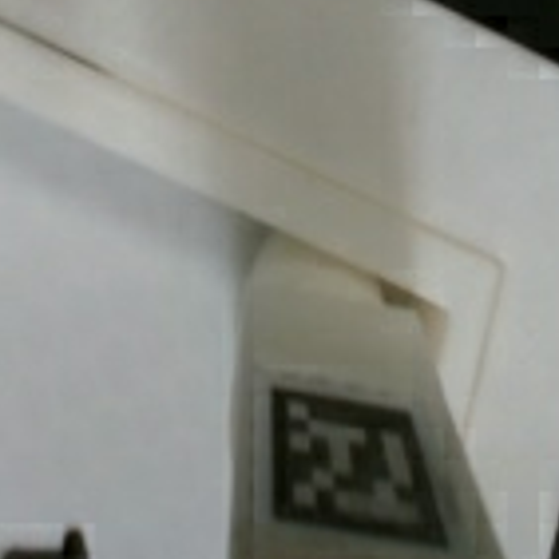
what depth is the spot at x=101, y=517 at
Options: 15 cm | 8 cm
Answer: 15 cm
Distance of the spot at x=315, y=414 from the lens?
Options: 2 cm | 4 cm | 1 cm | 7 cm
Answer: 7 cm
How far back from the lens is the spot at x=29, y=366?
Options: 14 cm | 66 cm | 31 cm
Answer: 14 cm
